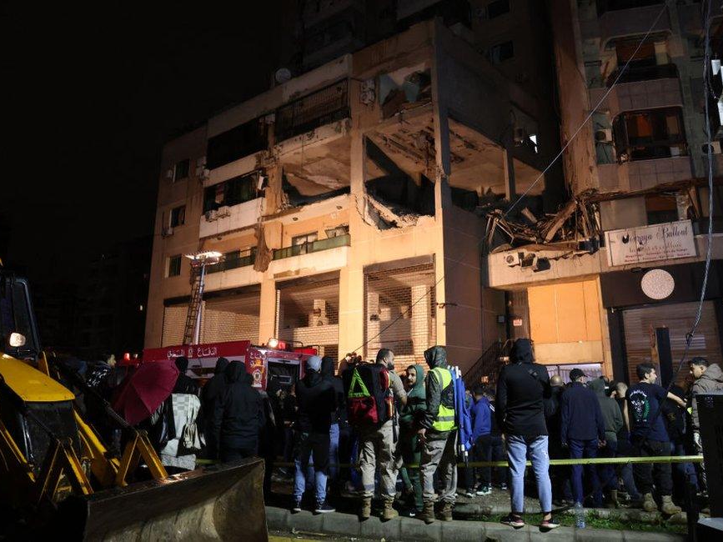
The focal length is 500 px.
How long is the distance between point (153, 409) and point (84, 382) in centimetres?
121

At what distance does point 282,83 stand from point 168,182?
10.3 m

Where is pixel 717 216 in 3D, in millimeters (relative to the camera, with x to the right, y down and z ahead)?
(12811, -1968, 17629)

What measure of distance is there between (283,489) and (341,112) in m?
18.2

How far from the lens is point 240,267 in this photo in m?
25.9

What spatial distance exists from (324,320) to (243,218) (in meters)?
6.98

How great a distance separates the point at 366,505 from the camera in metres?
6.27

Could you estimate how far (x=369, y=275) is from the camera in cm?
2104

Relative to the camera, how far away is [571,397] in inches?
290

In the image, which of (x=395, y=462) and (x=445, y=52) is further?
(x=445, y=52)

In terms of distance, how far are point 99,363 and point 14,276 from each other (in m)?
4.76

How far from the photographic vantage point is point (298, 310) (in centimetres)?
2812

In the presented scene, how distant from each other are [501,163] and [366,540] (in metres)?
21.3

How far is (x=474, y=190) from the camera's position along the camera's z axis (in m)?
27.0

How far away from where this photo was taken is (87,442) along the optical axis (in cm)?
524

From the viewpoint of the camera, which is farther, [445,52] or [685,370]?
[445,52]

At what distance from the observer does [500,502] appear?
7.88 m

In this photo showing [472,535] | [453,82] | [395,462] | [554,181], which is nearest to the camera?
[472,535]

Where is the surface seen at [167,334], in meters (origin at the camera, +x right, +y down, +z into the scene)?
(-11.21, 3.68, 28.73)

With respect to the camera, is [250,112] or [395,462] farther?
[250,112]

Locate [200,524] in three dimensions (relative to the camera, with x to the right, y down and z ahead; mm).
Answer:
(-1386, 2187, 4286)

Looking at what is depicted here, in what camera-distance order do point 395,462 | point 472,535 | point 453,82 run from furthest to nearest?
point 453,82 > point 395,462 > point 472,535

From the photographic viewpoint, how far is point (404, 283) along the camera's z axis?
863 inches
